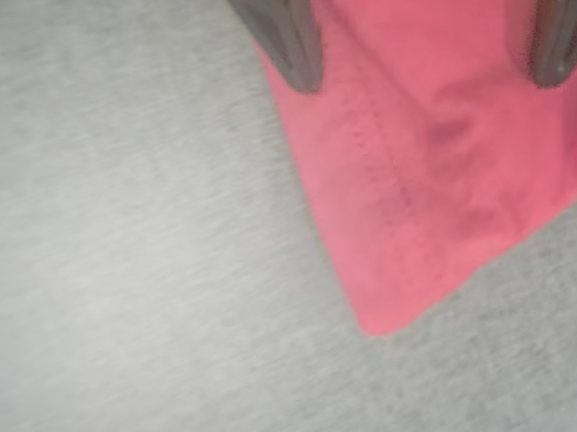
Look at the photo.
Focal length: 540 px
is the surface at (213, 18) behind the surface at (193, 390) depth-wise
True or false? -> false
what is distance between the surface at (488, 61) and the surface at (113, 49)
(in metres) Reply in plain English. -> The distance from the surface at (488, 61) to the surface at (113, 49) is 0.072 metres.
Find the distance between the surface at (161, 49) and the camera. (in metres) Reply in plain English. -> The image puts the surface at (161, 49) at a depth of 0.109 metres.
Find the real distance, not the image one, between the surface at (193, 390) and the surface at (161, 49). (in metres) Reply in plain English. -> Measured in 3D, the distance from the surface at (193, 390) to the surface at (161, 49) is 0.072 metres.
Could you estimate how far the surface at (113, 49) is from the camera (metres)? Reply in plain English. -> The surface at (113, 49) appears at a camera distance of 0.109 metres.
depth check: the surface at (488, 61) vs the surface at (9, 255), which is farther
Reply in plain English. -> Between the surface at (488, 61) and the surface at (9, 255), the one lying at greater depth is the surface at (9, 255).
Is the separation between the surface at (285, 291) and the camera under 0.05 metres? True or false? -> false
